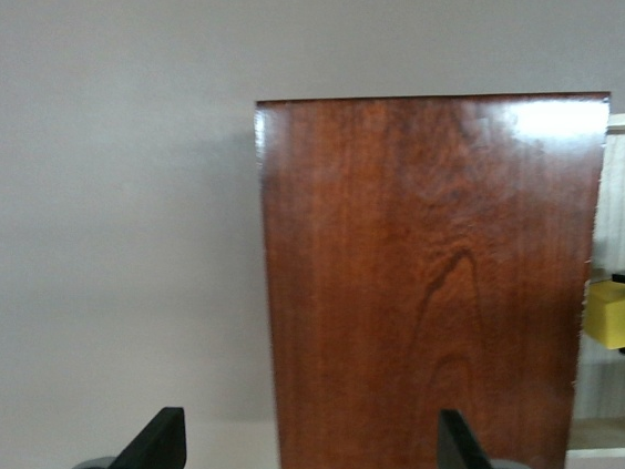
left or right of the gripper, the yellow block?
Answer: Right
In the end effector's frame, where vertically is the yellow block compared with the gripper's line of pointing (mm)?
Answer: 2 millimeters up
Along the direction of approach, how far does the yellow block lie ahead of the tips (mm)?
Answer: 224 millimeters
